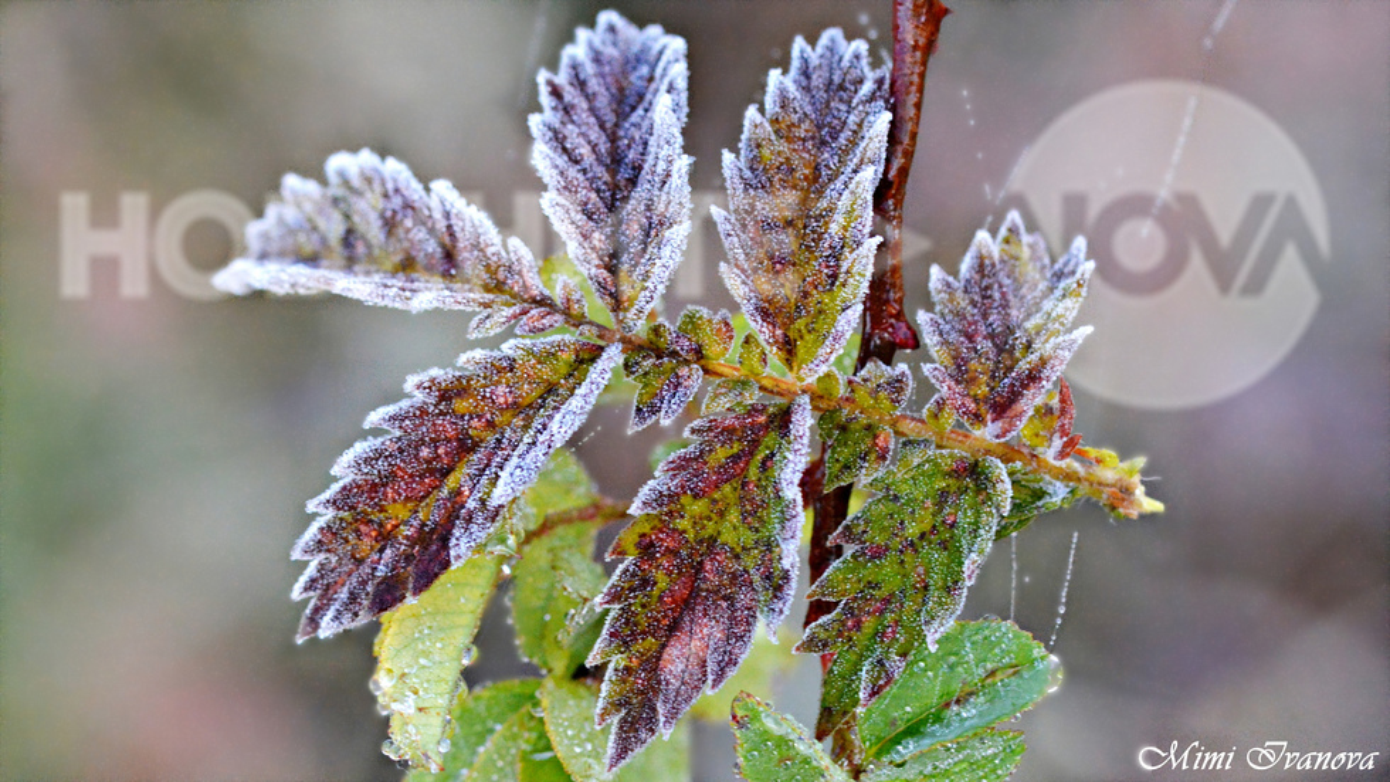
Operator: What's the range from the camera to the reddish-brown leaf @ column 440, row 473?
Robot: ~8.6 centimeters.
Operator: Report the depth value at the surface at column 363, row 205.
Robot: ~9.4 centimeters.
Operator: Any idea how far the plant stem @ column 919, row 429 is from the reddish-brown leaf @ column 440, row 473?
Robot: ~3.7 centimeters.
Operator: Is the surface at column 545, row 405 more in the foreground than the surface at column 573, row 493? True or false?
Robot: True.
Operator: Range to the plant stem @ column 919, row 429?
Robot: ~9.0 centimeters.
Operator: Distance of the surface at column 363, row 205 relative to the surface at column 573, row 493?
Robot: ~3.6 centimeters.
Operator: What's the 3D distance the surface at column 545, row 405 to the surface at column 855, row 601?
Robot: ~2.8 centimeters.
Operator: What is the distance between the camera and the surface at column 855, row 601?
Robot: ~8.6 centimeters.
